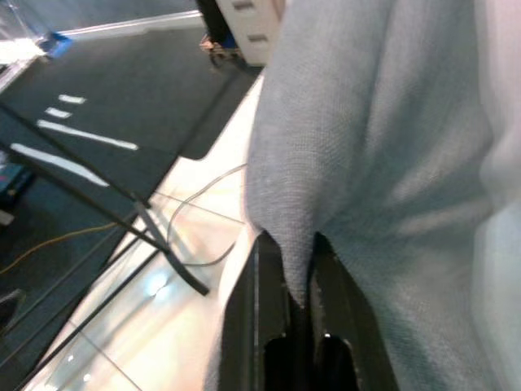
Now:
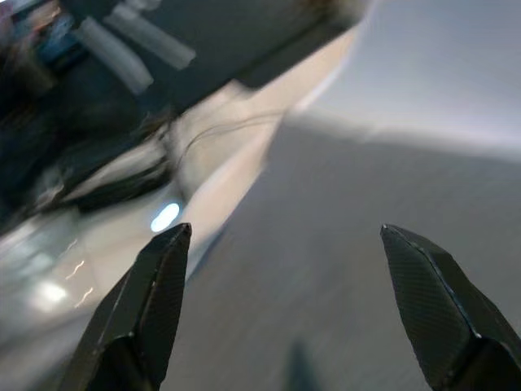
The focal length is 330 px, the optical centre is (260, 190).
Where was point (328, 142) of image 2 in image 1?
hidden
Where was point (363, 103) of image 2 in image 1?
hidden
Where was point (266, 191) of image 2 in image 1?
hidden
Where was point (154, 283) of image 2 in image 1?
on the gripper
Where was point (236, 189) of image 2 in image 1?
hidden
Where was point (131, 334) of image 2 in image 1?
on the gripper
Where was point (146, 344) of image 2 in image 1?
on the gripper
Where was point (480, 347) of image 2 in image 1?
on the gripper
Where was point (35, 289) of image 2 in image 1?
out of view
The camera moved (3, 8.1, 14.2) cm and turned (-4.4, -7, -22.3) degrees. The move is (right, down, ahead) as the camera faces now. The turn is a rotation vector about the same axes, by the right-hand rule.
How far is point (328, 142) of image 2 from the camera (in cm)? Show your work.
Match in image 1: hidden, so can't triangulate
Estimated depth ≈ 38.4 cm
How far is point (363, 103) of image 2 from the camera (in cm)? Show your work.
Match in image 1: hidden, so can't triangulate
Estimated depth ≈ 39.5 cm
